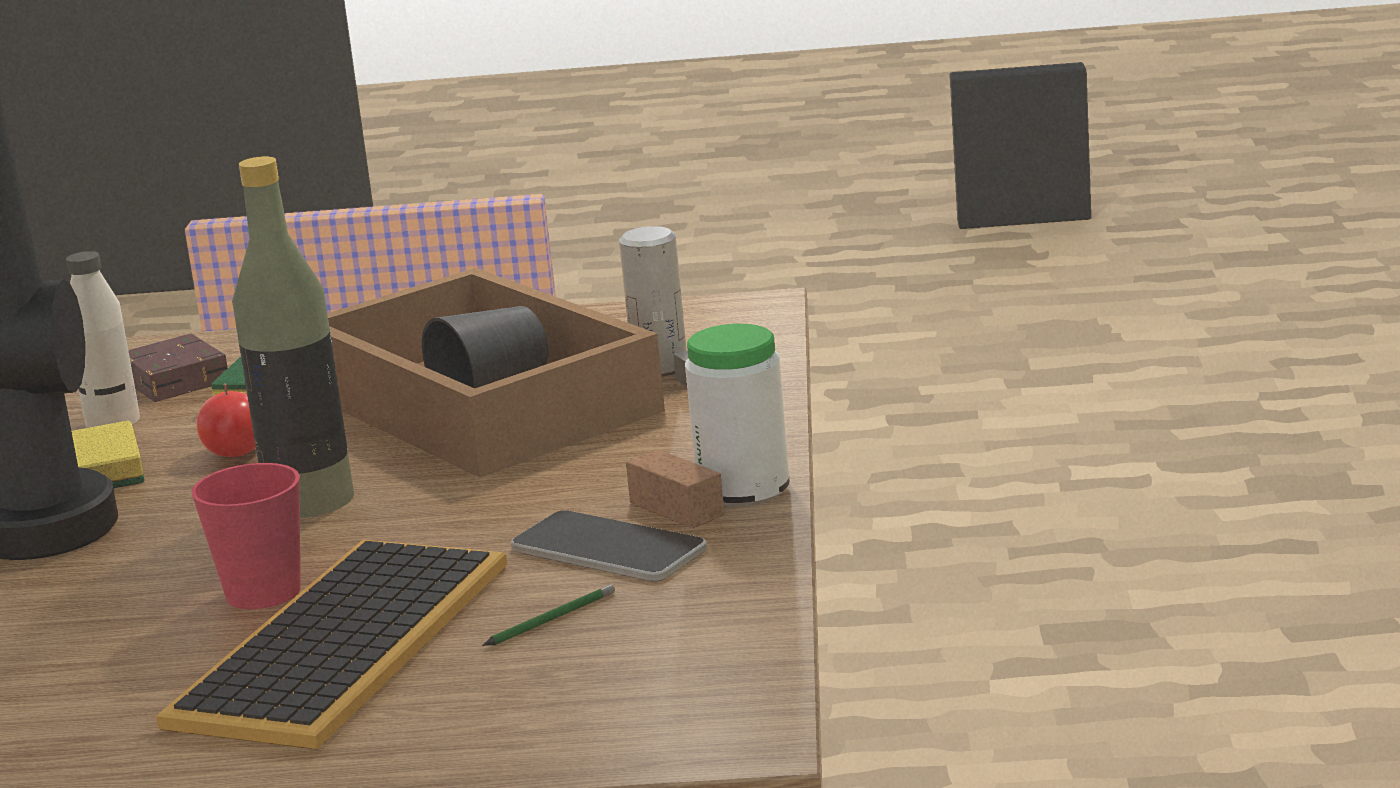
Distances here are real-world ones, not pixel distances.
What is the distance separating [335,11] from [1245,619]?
240.0 centimetres

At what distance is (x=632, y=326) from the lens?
2.277 meters

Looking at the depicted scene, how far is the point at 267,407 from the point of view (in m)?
2.091

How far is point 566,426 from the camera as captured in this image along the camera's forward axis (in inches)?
87.22

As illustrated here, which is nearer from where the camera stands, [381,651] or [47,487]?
[381,651]

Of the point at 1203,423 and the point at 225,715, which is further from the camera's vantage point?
the point at 1203,423

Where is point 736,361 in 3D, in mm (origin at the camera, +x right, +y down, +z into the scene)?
(29, -26, 2015)

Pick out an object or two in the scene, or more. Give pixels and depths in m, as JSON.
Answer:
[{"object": "can", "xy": [654, 288], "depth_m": 2.329}, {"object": "box", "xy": [175, 367], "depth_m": 2.422}]

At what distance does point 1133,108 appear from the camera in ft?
19.332

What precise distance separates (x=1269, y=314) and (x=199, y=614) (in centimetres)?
294.1

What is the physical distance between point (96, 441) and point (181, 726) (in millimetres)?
552

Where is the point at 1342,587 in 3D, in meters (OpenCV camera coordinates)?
(0.890, 0.268, 3.484)

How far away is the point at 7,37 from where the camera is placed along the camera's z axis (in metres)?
5.033

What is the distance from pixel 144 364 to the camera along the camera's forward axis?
2439 mm

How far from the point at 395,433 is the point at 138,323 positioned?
9.505 feet

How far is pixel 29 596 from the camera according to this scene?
202.1 cm

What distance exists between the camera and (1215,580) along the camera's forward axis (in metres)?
3.538

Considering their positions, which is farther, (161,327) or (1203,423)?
(161,327)
